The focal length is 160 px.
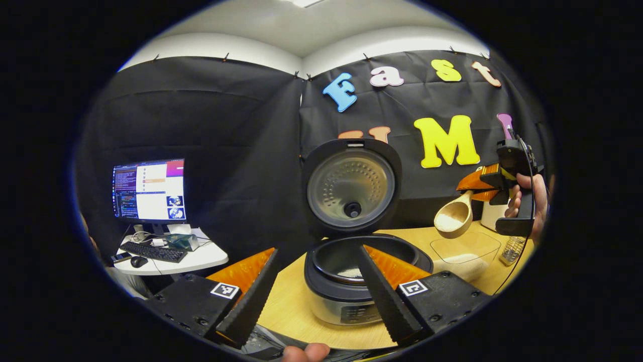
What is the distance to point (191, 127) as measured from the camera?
55.3 cm

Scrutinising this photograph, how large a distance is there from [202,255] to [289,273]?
303 millimetres

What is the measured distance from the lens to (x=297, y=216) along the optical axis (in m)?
0.967

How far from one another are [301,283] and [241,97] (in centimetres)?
102.3

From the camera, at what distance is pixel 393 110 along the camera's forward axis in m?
0.706

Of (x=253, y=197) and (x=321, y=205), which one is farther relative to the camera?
(x=253, y=197)

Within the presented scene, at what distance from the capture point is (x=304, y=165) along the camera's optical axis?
293 mm

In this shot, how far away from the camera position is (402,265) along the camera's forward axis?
0.311 ft

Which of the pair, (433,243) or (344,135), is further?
(344,135)

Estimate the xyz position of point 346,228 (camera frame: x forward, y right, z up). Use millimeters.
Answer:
(355, 62, -121)

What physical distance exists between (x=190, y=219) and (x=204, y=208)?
0.373 feet

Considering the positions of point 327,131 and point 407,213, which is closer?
point 407,213

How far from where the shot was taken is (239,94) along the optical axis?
708mm

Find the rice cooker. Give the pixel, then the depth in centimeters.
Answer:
[346,294], 15.4 centimeters

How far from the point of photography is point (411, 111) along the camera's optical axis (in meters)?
0.643

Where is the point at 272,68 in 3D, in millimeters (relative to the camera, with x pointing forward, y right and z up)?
(820, -339, 924)

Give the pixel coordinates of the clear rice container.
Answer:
(464, 254)

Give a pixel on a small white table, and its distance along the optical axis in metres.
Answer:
(201, 259), 0.342 metres

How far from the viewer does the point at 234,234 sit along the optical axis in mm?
758

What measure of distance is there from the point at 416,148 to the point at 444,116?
0.249 meters

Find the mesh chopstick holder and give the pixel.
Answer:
(512,250)

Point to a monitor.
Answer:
(150, 191)

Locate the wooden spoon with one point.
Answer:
(454,216)
